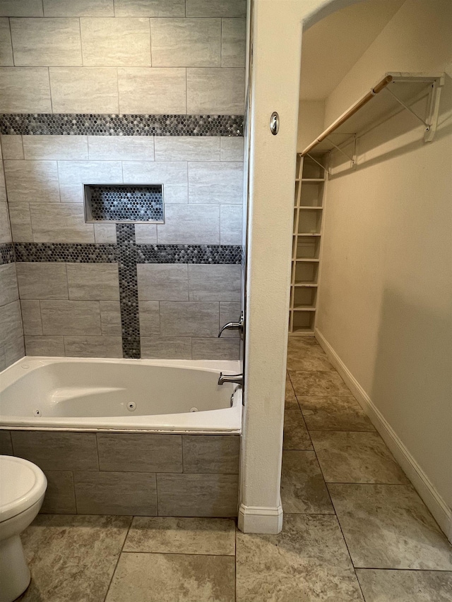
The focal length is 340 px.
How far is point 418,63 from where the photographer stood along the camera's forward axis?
1818 millimetres

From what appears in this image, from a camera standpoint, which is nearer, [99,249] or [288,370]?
[99,249]

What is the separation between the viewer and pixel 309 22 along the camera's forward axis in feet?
3.71

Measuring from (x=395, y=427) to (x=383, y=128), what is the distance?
6.43 feet

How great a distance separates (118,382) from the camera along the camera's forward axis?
93.0 inches

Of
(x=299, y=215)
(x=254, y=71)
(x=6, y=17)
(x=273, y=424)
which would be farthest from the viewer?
(x=299, y=215)

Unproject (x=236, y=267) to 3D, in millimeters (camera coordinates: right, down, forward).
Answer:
(68, -222, 2252)

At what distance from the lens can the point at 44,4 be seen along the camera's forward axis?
6.33 ft

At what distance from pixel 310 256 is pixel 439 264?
252 centimetres

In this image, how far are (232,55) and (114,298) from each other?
65.7 inches

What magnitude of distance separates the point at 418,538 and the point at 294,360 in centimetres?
202

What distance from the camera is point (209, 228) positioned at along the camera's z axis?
7.22ft

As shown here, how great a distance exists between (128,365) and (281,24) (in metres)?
2.03

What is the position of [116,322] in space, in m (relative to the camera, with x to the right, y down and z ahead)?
(-0.76, 0.15, 2.34)

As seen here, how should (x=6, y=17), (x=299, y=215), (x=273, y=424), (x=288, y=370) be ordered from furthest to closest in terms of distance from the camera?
(x=299, y=215), (x=288, y=370), (x=6, y=17), (x=273, y=424)

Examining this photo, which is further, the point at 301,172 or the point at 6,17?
the point at 301,172

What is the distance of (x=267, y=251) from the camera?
49.4 inches

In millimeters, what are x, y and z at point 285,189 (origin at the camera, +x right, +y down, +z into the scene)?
(213, -399, 1203)

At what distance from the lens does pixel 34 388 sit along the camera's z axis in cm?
221

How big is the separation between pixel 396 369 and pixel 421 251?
2.38 feet

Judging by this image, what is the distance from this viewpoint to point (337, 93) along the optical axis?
3.21 metres

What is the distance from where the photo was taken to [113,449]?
1571mm

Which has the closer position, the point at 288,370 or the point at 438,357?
the point at 438,357
